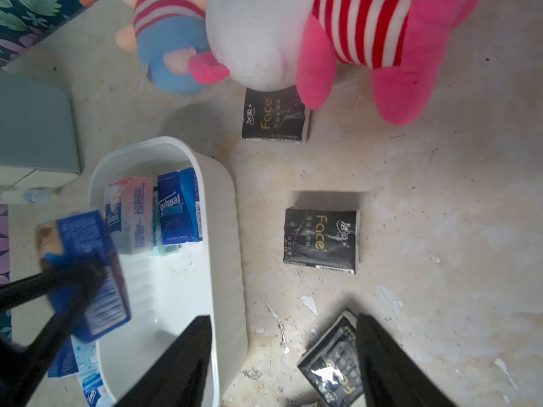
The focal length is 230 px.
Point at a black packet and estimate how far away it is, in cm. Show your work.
Position in the image: (321, 240)
Endpoints: (284, 238), (357, 242)
Size in pixels = √((357 - 284)² + (242 - 238)²) = 73 px
True size ≈ 5.9 cm
Depth = focal length × true size / size in pixels = 230 × 5.9 / 73 = 18.6 cm
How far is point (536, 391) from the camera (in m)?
0.152
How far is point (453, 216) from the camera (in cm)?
17.0
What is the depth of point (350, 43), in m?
0.134
